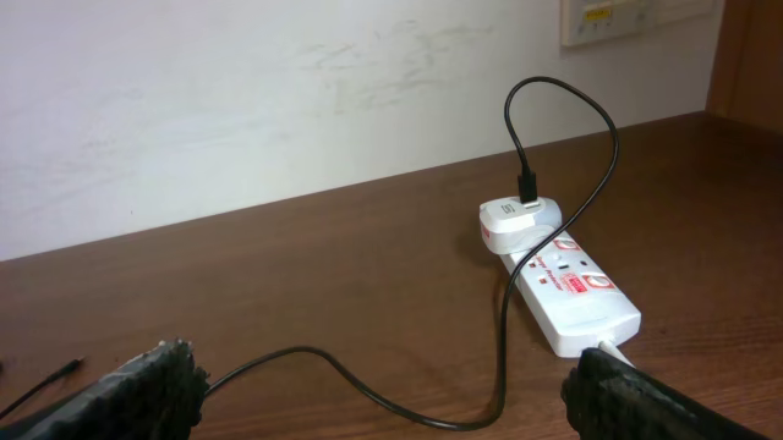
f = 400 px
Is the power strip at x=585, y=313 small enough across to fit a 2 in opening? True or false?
false
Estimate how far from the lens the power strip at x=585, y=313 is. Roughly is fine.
Depth: 28 cm.
